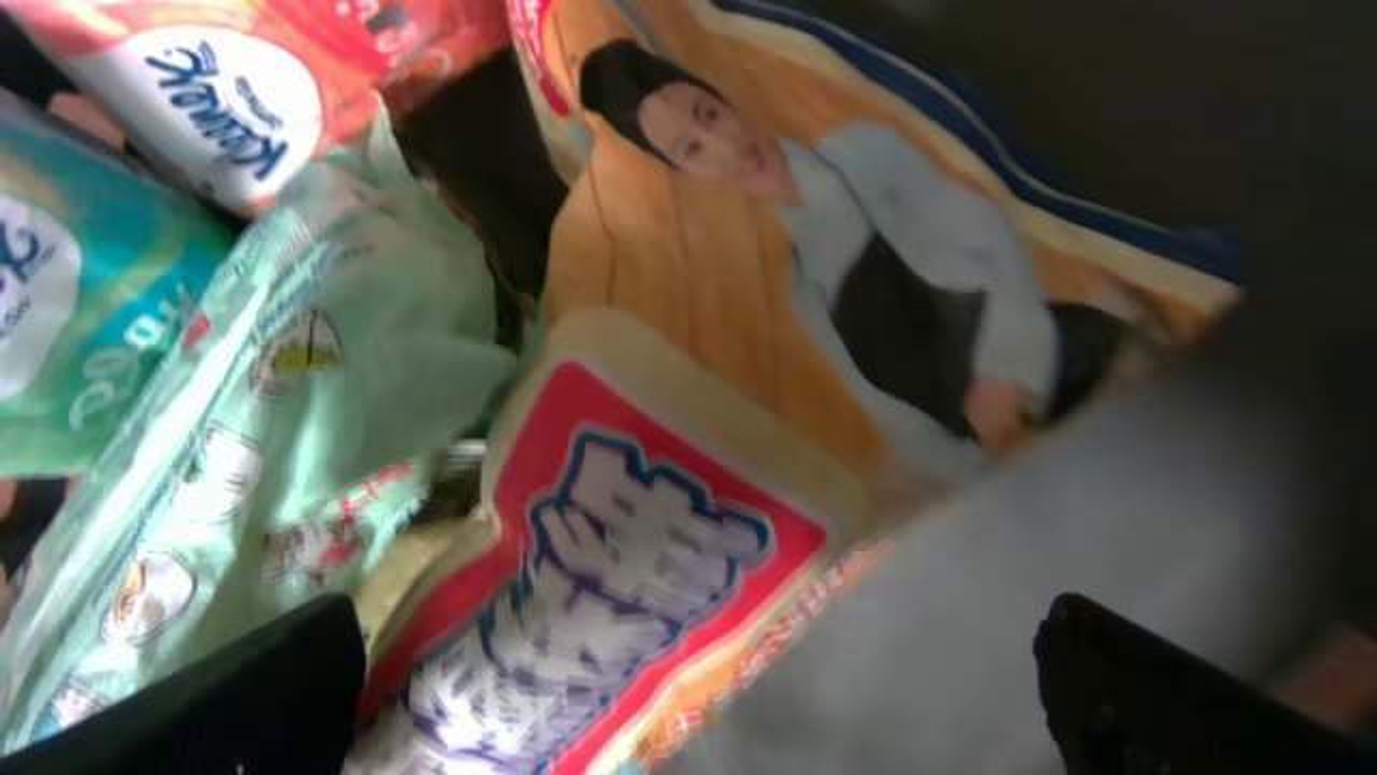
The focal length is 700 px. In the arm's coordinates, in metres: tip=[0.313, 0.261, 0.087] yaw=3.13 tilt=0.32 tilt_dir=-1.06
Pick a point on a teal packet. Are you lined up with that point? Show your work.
Teal packet: pixel (112, 248)
Where the gripper would land: (686, 635)
Gap right in the picture ≈ -0.087 m
Gap up in the picture ≈ 0.051 m
Picture right, in the arm's axes = (cos(yaw), sin(yaw)) = (cos(3.13), sin(3.13)) = (-1.000, 0.012)
Picture up, in the arm's axes = (-sin(yaw), cos(yaw)) = (-0.012, -1.000)
Move = gap right × picture right + gap up × picture up = -0.087 × (-1.000, 0.012) + 0.051 × (-0.012, -1.000) = (0.086, -0.052) m
New position = tip + move = (0.313, 0.261) + (0.086, -0.052) = (0.399, 0.209) m
Length of the move = √(0.086² + (-0.052)²) = 0.100 m
Lined up (within 0.02 m)? 0.100 ≥ 0.02, so no
